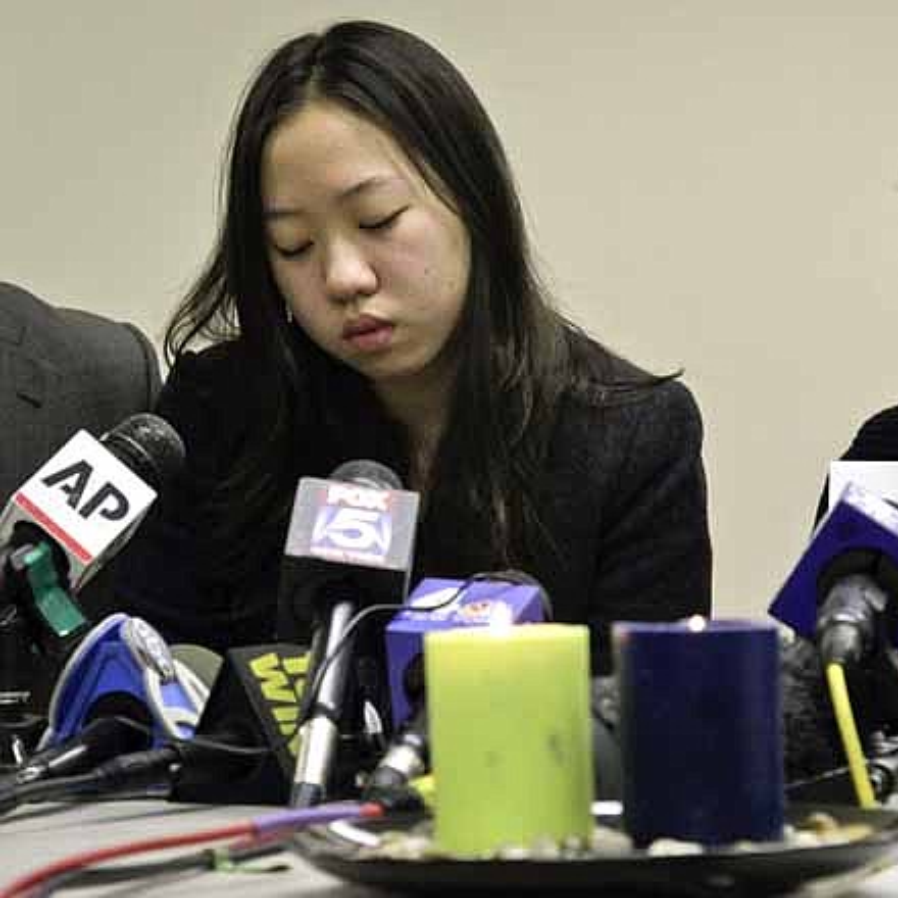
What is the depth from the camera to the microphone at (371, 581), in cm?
204.7
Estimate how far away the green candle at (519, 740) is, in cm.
170.4
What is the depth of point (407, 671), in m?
1.999
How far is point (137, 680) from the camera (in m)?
2.144
